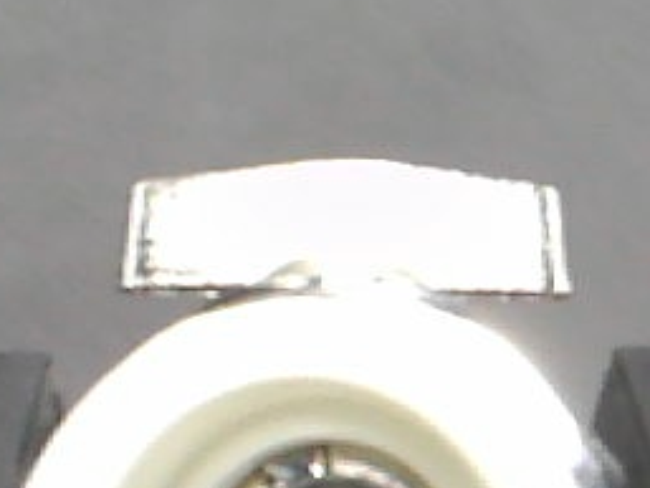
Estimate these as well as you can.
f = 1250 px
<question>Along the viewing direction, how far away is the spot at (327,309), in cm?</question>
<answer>About 10.3 centimeters.</answer>
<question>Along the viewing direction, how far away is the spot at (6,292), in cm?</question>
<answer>About 53.5 centimeters.</answer>
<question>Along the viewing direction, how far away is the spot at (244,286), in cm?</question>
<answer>About 12.5 centimeters.</answer>
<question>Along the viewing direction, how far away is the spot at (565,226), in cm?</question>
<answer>About 51.8 centimeters.</answer>
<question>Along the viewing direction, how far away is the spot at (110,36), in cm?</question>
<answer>About 61.8 centimeters.</answer>
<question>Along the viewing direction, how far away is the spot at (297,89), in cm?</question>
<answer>About 60.8 centimeters.</answer>
